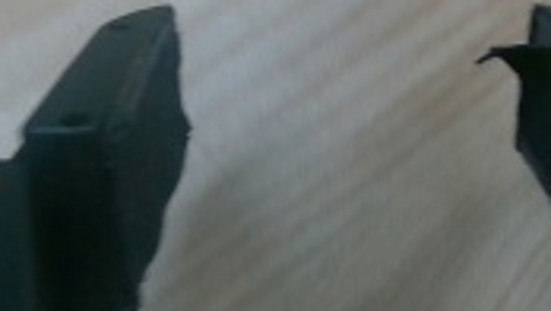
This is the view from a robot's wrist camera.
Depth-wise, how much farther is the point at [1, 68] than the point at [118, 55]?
Approximately 4.3 centimeters
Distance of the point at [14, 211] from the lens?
Approximately 7.1 centimeters
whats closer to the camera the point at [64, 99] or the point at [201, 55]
The point at [64, 99]
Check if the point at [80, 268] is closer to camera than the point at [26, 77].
Yes
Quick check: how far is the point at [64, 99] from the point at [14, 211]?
Approximately 1.6 centimeters
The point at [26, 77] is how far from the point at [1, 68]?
Approximately 0.6 centimeters
